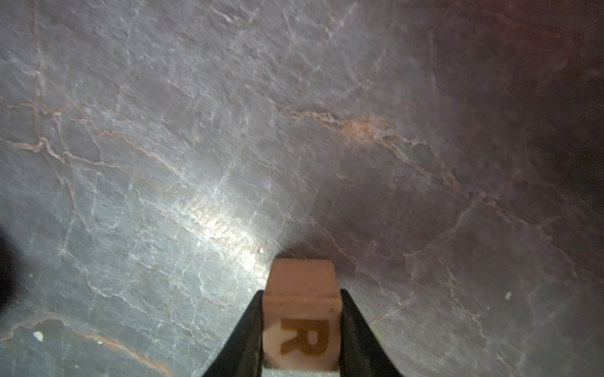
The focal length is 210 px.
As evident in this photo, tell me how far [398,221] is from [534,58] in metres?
0.082

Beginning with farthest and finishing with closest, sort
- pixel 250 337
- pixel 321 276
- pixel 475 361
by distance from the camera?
1. pixel 475 361
2. pixel 321 276
3. pixel 250 337

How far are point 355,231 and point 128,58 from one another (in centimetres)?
12.6

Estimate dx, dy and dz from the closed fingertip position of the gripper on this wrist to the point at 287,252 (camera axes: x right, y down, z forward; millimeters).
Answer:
(-6, -19, 12)

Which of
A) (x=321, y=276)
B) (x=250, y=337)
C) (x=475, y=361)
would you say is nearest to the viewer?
(x=250, y=337)

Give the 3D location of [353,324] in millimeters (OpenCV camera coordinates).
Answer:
(19, 45, 73)

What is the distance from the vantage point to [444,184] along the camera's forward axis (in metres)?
0.097

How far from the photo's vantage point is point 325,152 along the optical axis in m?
0.097

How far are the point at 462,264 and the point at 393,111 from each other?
0.078m

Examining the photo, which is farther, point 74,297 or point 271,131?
point 74,297

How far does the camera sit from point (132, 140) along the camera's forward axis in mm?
100

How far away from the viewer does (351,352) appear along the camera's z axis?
0.072 meters

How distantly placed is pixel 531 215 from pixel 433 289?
0.054 m

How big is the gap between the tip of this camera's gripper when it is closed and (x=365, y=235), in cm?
4.3

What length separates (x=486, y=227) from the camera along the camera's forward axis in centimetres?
10.0

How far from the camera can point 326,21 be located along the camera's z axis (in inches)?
3.42

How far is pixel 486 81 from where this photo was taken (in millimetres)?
88

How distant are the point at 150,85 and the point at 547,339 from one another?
0.227m

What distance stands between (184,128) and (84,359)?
0.147 m

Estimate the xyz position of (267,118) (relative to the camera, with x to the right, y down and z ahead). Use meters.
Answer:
(-0.014, -0.027, 0.095)

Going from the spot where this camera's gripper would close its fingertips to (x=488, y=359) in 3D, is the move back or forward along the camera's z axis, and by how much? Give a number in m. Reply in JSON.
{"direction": "forward", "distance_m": 0.018}

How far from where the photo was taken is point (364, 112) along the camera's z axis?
9.3 cm

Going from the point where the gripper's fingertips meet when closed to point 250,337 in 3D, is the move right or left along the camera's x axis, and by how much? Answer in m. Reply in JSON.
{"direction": "left", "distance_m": 0.016}

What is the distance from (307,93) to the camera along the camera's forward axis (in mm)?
92

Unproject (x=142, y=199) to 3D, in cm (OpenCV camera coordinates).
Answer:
(-7.8, 0.7, 10.6)

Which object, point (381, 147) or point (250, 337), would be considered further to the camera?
point (381, 147)
